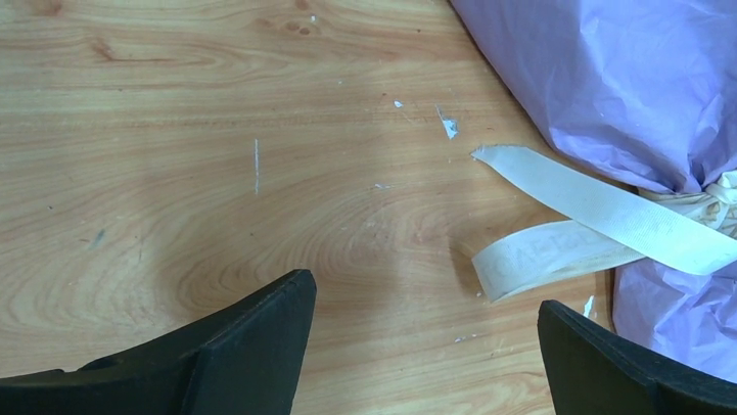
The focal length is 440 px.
[request] Suppose a robot must pull the paper located at x=661, y=87, not push it, so it lines up with the image centre. Which side of the paper located at x=661, y=87 should the gripper hold, right or left?
[reply] Left.
[request] If this image were spun half a turn, would the gripper appear right of the cream ribbon located at x=692, y=230?
[reply] Yes.
[request] If the robot kept only the right half of the image, would the part of the paper located at x=661, y=87 still be visible?
[reply] Yes.
[request] If the cream ribbon located at x=692, y=230 were pushed a little toward the left edge of the frame, would it get farther from the centre?
[reply] No.
